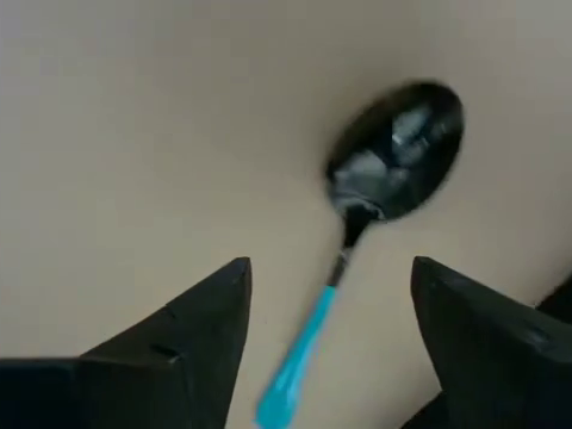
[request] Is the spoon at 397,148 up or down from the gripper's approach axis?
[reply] Up.
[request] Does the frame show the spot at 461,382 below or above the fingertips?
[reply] Below.
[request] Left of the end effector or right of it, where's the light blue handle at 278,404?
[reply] Left.
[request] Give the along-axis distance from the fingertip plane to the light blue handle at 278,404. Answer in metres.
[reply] 0.064 m.
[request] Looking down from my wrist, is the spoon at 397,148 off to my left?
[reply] No.
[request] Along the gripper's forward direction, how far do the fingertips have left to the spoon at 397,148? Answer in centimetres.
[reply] 2.6 cm.
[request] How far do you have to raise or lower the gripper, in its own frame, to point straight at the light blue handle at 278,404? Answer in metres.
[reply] 0.117 m down.
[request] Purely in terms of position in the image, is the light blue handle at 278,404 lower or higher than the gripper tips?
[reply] Lower.
